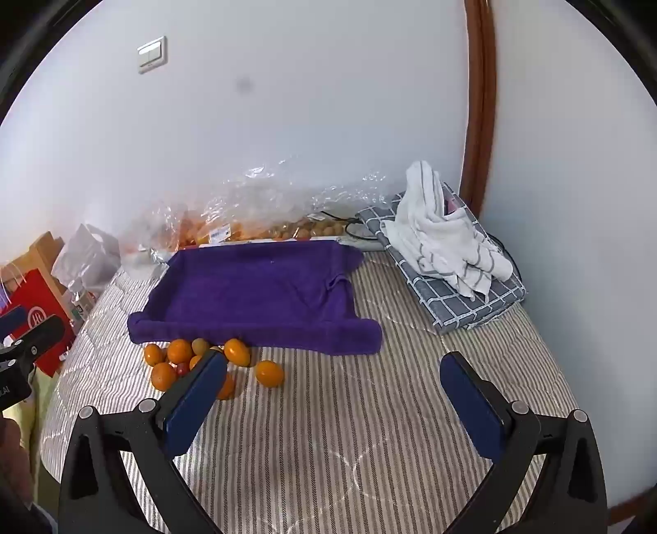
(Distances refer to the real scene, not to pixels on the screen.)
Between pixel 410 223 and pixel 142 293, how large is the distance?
0.547m

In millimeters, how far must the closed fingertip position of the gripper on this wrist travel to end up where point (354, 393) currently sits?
182

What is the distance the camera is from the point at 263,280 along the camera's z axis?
17.09 inches

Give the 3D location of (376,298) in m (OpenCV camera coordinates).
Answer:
(0.070, 0.030, 0.404)

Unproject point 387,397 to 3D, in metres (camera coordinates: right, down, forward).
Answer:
(0.065, 0.140, 0.274)

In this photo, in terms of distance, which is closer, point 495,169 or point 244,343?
point 244,343

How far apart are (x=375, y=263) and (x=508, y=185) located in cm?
38.2

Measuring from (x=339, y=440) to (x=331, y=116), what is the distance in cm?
59.0

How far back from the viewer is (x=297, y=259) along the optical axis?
0.469 meters

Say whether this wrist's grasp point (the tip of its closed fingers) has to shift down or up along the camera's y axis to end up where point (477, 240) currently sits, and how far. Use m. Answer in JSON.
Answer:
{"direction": "up", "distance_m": 0.109}

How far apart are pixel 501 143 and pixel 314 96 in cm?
45.1

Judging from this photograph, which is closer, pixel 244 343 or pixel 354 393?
pixel 354 393

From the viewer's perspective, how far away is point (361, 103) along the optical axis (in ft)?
1.529

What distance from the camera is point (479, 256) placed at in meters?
0.366

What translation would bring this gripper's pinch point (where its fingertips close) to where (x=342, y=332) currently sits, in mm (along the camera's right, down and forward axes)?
(10, 31, 187)

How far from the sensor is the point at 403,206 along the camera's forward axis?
50.0 centimetres

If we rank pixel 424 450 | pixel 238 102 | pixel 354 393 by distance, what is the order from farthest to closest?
pixel 238 102 > pixel 354 393 > pixel 424 450

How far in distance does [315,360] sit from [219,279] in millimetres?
248

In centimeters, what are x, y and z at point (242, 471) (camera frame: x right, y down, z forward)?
(-9.6, 20.3, 19.8)

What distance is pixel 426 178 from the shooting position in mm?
404

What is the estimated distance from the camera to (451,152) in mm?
549

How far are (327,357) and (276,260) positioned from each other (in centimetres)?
23.0

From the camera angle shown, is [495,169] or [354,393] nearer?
[354,393]

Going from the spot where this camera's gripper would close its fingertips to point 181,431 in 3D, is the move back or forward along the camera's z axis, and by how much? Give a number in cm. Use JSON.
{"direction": "back", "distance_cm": 6.7}

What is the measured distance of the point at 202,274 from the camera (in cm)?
44.9

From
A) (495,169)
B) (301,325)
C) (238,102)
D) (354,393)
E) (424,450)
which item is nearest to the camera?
(424,450)

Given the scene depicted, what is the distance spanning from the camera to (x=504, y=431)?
0.054 metres
